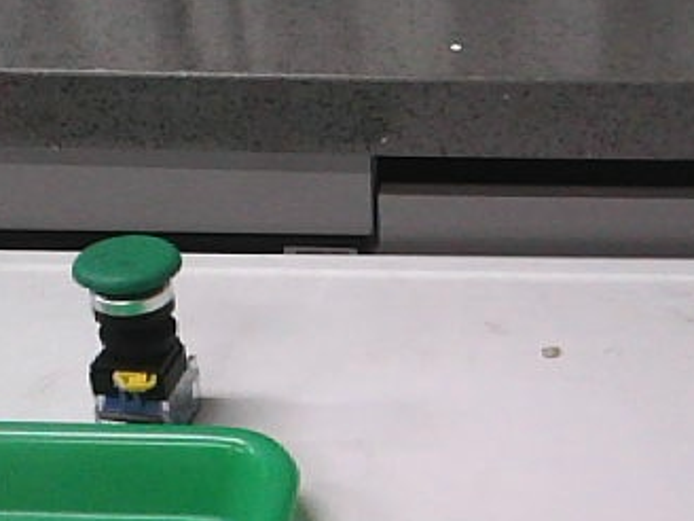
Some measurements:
Comparing the point at (616, 289) and the point at (20, 486), the smaller distance from the camera belongs to the point at (20, 486).
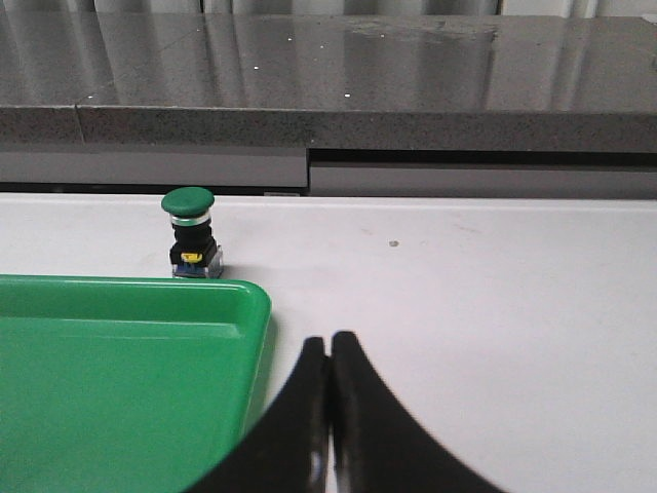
Comparing the point at (613, 305) and the point at (533, 439), the smaller distance from the camera belongs to the point at (533, 439).
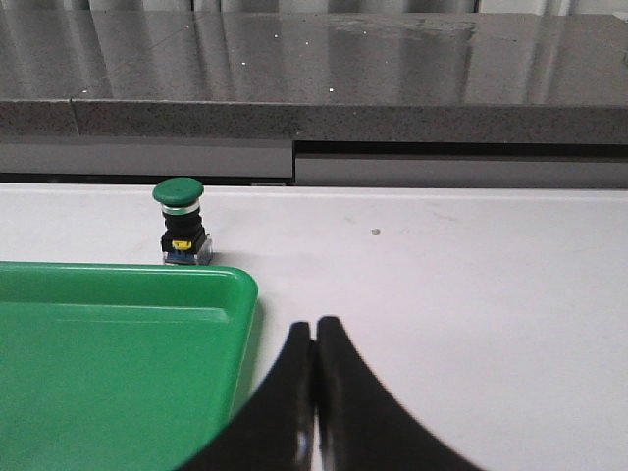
Comparing the point at (303, 444) and the point at (503, 119), the smaller distance from the camera belongs to the point at (303, 444).
